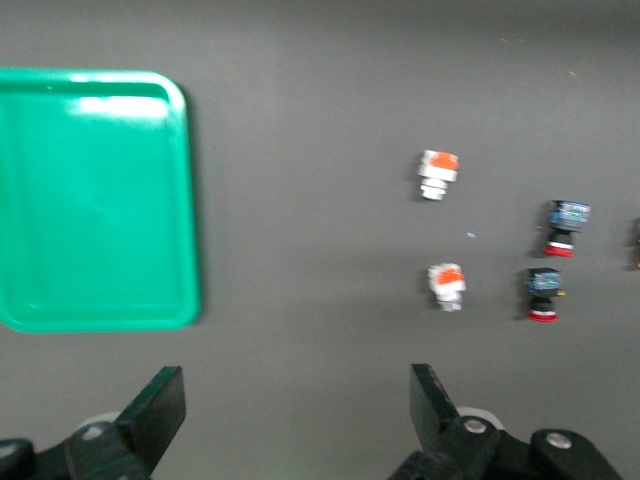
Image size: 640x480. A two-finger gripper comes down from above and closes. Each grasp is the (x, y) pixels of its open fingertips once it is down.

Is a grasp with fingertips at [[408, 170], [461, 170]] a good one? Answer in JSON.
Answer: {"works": true}

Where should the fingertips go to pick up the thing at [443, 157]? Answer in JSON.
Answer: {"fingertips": [[413, 198], [451, 148]]}

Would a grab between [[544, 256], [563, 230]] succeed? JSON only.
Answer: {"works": false, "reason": "finger_hits_object"}

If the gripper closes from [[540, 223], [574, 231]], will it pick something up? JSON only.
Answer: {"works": true}

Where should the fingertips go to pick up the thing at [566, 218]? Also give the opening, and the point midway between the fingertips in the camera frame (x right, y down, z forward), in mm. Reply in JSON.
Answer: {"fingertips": [[543, 254], [570, 197]], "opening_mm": 90, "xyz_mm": [337, -26, 555]}

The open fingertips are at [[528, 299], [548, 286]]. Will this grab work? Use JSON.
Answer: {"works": false, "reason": "too_narrow"}

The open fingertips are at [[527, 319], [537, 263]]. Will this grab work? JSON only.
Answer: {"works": true}

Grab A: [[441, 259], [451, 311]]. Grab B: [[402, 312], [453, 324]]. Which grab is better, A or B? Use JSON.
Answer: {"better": "A", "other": "misses"}

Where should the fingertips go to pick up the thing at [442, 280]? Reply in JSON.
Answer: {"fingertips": [[420, 288], [465, 283]]}

